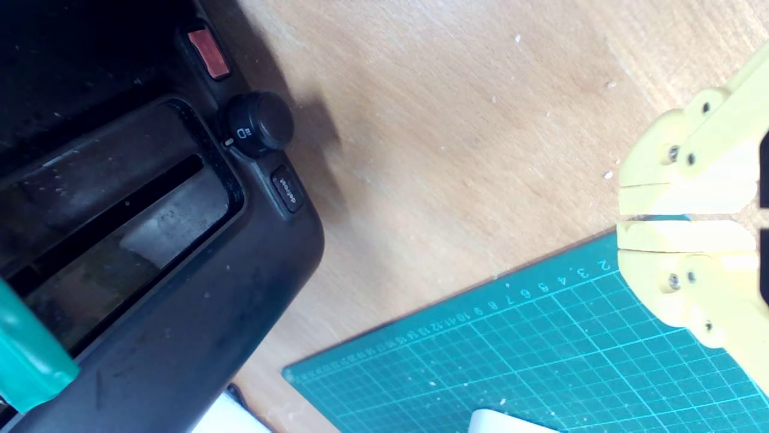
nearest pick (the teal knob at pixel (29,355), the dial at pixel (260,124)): teal knob
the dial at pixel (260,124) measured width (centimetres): 4.1
